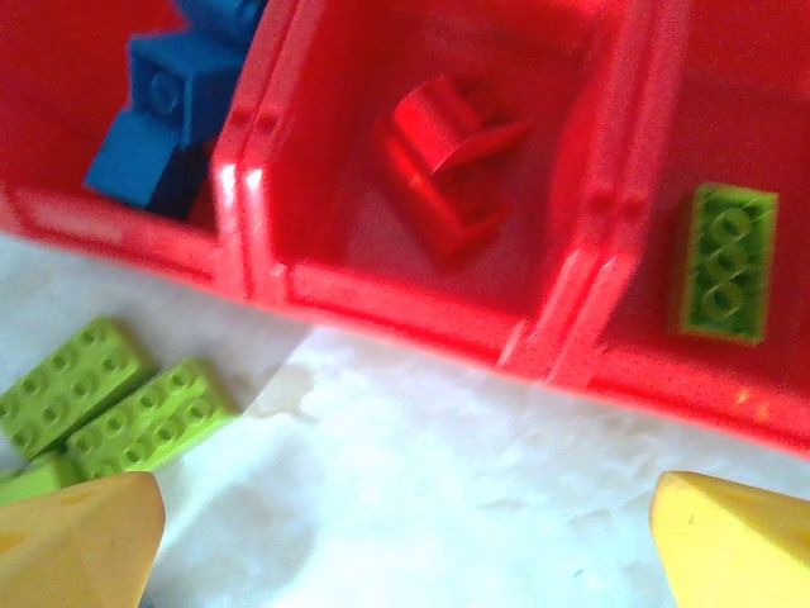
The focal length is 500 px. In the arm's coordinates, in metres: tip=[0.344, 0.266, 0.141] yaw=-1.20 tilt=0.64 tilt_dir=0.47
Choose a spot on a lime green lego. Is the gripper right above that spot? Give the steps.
Lime green lego: pixel (99, 366)
Where the gripper would land: (428, 443)
Error right in the image: about -0.141 m
Error up in the image: about 0.034 m
Image right, in the arm's axes = (cos(yaw), sin(yaw)) = (cos(-1.20), sin(-1.20)) = (0.362, -0.932)
Image up, in the arm's axes = (-sin(yaw), cos(yaw)) = (0.932, 0.362)
Move = error right * image right + error up * image up = -0.141 * (0.362, -0.932) + 0.034 * (0.932, 0.362) = (-0.019, 0.144) m
New position = tip + move = (0.344, 0.266) + (-0.019, 0.144) = (0.325, 0.410) m
Length of the move = sqrt((-0.019)^2 + 0.144^2) = 0.145 m
Lined up (within 0.02 m)? 0.145 >= 0.02, so no
